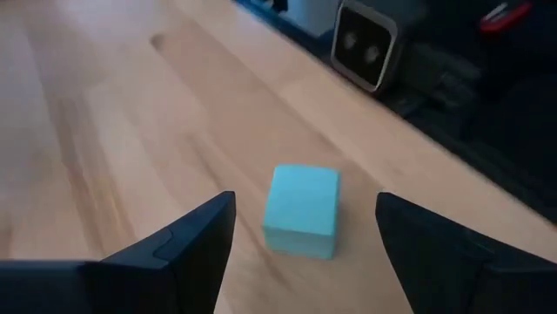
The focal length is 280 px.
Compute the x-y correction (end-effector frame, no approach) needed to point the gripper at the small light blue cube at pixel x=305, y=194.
Left 0.000 m, then up 0.002 m.

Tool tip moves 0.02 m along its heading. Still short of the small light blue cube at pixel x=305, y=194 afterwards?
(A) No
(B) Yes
(A) No

